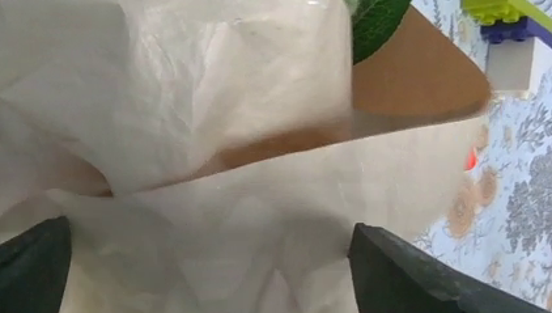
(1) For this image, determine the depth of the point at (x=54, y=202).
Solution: Maybe 12.9 cm.
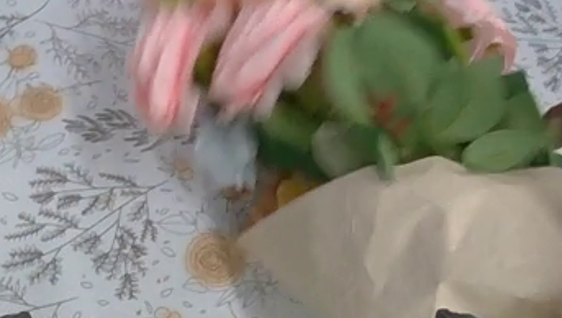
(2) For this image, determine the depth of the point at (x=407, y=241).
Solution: Maybe 32.5 cm.
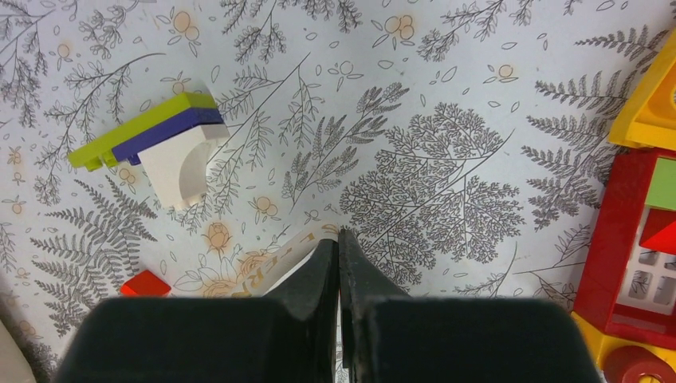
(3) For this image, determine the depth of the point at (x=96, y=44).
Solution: Maybe 23.5 cm.
